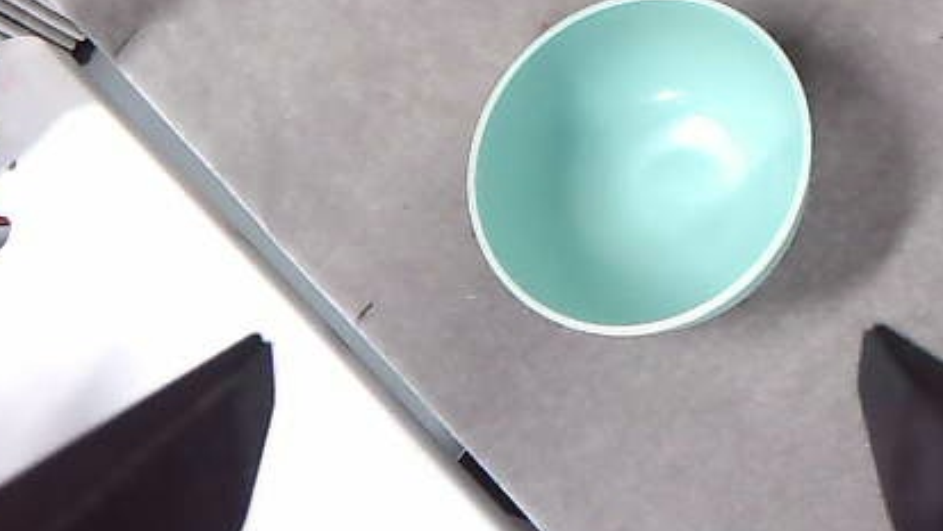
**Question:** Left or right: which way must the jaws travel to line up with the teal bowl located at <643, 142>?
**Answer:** Right.

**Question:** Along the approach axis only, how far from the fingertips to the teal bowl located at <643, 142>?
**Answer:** Something like 0.260 m.

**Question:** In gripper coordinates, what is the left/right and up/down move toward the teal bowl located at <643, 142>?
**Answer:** You'd move 0.029 m right and 0.081 m down.

